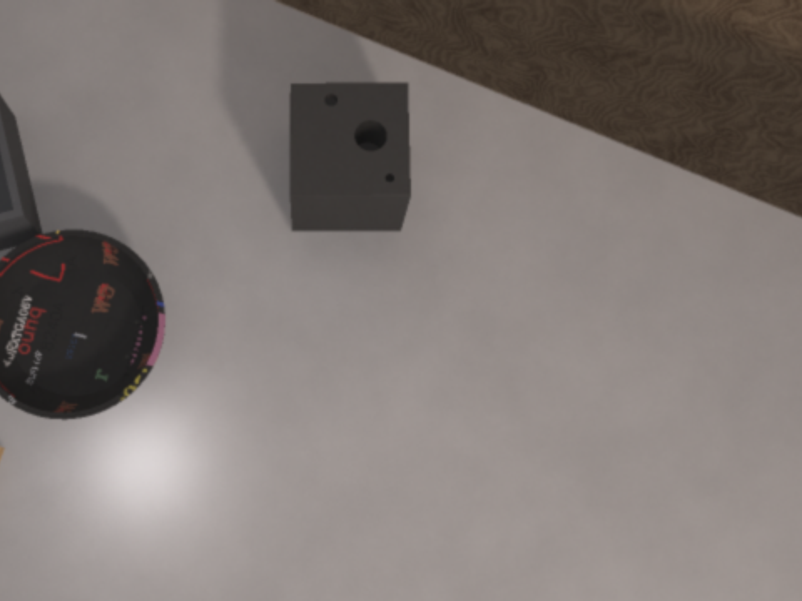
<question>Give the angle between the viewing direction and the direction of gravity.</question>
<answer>14°</answer>
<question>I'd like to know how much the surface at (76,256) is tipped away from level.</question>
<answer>54°</answer>
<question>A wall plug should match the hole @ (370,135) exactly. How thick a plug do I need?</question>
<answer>1.6 centimetres</answer>
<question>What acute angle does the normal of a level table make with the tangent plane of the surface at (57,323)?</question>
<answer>90°</answer>
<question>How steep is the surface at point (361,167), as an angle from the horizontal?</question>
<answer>0°</answer>
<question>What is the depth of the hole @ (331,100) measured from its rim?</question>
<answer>0.5 centimetres</answer>
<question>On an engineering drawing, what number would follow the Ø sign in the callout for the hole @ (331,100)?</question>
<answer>0.7 centimetres</answer>
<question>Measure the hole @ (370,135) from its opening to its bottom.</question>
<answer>2.9 centimetres</answer>
